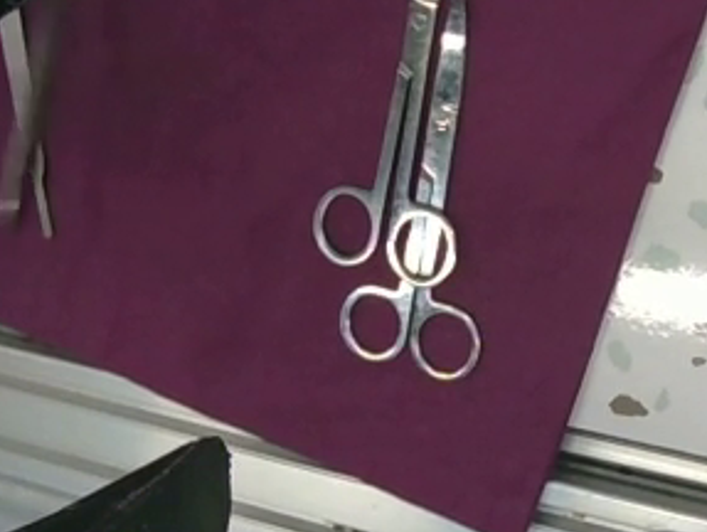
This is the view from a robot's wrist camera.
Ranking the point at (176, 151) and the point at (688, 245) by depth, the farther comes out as the point at (176, 151).
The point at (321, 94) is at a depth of 14 inches.
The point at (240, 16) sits 14 inches from the camera.
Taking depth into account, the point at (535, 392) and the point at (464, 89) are 4 inches apart.
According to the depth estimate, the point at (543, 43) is 12 inches from the camera.
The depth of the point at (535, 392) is 13 inches.
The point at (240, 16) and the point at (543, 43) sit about 4 inches from each other.
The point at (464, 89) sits 13 inches from the camera.
